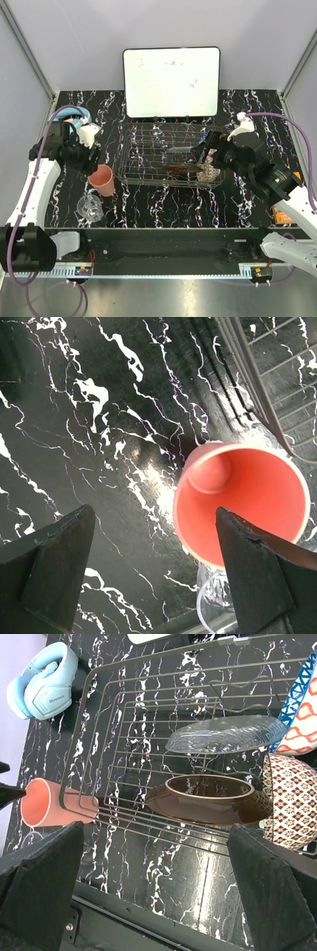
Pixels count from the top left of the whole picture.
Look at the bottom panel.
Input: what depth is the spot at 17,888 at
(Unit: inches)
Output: 3.1 inches.
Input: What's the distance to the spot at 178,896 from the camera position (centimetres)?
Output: 42.1 centimetres.
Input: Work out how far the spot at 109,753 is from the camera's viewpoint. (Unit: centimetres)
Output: 55.2 centimetres.
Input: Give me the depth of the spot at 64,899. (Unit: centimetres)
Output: 11.8 centimetres.
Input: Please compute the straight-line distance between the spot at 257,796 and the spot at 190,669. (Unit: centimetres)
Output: 30.3 centimetres.
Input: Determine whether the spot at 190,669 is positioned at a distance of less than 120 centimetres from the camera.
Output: Yes.
